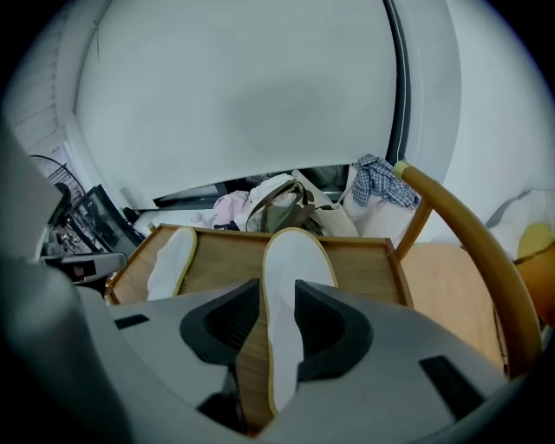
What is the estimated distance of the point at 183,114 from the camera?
1.399 ft

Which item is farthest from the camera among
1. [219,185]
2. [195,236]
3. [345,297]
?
[219,185]

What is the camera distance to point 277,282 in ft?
0.56

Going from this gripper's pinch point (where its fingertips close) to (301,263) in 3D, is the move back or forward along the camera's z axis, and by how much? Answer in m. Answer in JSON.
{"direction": "forward", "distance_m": 0.061}

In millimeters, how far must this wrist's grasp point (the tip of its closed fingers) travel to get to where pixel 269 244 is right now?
120

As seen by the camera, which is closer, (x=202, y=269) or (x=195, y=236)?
(x=202, y=269)

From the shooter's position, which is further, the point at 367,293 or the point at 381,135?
the point at 381,135

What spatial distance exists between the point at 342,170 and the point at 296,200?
42.3 cm

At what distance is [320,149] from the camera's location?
500mm

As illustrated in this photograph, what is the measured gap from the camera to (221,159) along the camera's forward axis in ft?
1.91

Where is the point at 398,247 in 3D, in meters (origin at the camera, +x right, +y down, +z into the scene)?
(0.190, 0.045, 0.162)

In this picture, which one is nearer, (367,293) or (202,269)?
(367,293)

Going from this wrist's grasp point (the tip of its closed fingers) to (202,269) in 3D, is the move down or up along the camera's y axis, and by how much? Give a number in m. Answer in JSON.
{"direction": "down", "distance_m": 0.046}

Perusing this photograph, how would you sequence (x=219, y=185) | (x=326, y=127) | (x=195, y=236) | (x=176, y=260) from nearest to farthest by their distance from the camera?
(x=176, y=260), (x=195, y=236), (x=326, y=127), (x=219, y=185)

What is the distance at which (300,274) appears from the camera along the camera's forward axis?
0.16 m

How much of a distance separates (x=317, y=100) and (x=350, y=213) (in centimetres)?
47.2

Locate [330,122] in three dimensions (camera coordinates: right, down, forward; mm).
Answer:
(201, -372, 416)

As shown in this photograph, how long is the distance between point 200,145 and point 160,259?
1.837ft

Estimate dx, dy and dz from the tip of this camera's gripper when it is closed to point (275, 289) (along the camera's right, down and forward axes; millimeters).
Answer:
(3, 42, 60)

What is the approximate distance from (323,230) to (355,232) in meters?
0.13

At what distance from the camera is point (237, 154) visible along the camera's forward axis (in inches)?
21.96

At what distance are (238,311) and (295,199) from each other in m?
0.46

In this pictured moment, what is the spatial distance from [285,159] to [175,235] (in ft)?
1.66

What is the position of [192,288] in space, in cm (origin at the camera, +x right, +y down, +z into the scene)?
(-15.9, 12.7, 20.0)

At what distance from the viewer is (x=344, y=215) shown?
341 millimetres

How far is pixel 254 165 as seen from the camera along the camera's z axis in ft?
1.93

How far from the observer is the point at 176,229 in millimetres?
329
